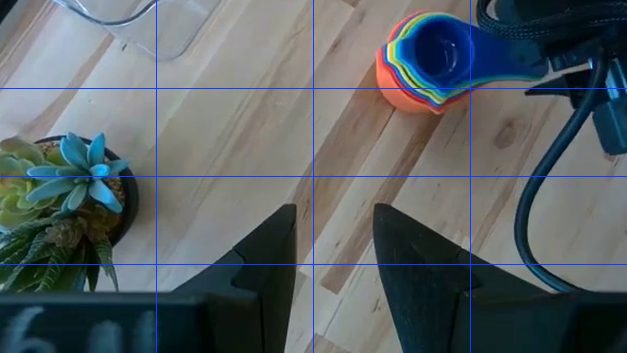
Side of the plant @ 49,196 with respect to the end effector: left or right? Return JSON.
{"value": "left"}
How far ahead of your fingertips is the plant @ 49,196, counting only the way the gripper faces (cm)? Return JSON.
{"value_cm": 12.4}
